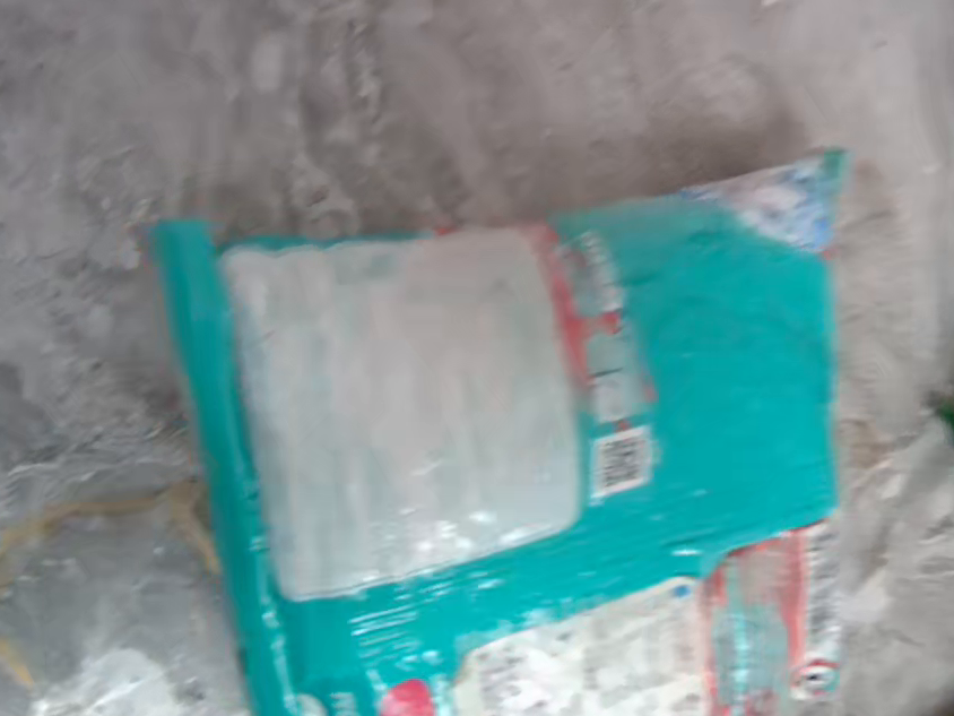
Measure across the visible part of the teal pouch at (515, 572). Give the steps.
True span ~ 12.5 cm
Edge pixels: (232, 602), (831, 539)
Apparent span = sqrt((831 - 232)**2 + (602 - 539)**2) = 602 px
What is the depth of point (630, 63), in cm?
17.4
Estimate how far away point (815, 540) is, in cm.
17.0
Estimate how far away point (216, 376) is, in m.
0.123
